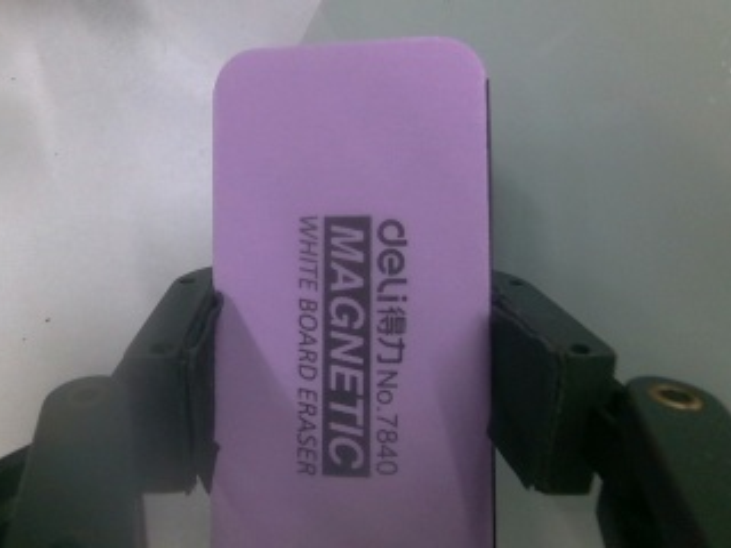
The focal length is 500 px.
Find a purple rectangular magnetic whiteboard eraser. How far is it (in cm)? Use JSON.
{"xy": [352, 469], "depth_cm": 7.9}
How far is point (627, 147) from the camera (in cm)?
9.5
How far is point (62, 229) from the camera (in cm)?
17.2
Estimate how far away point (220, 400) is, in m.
0.08
